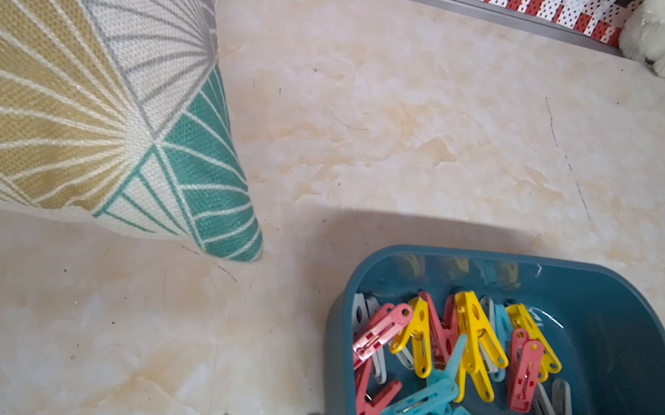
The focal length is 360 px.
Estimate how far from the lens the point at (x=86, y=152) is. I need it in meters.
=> 0.134 m.
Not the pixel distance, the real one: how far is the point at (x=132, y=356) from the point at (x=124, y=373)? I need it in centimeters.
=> 1.1 cm.
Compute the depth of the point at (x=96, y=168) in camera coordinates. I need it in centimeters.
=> 13.7 cm.
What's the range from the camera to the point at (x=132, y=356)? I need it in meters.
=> 0.212 m.
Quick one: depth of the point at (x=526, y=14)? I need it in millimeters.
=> 587 mm.
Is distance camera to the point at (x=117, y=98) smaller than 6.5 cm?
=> No.
